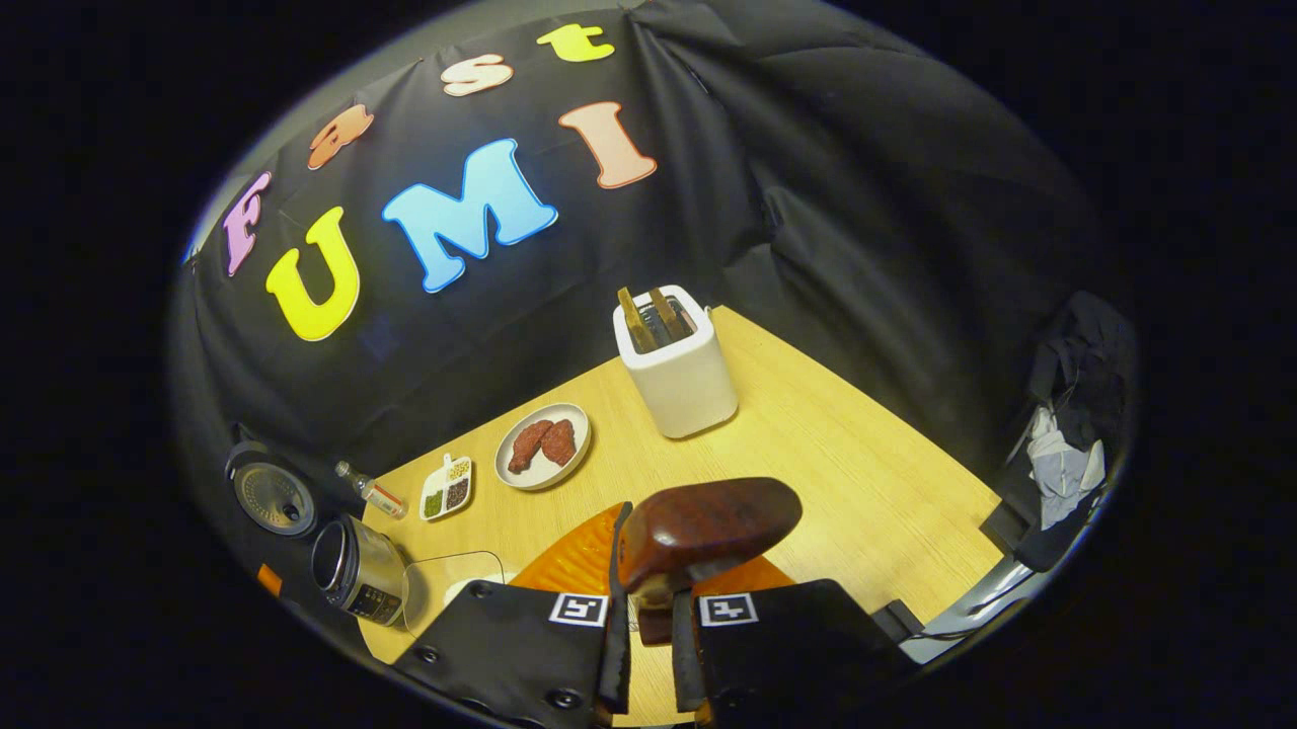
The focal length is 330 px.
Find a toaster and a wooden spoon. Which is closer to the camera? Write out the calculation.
Toaster: at (676, 365), depth ≈ 36.4 cm
Wooden spoon: at (703, 532), depth ≈ 5.7 cm
Comparison: 5.7 < 36.4
Closer: wooden spoon
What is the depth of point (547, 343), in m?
0.75
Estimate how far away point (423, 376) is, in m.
0.66
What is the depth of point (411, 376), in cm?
64.7
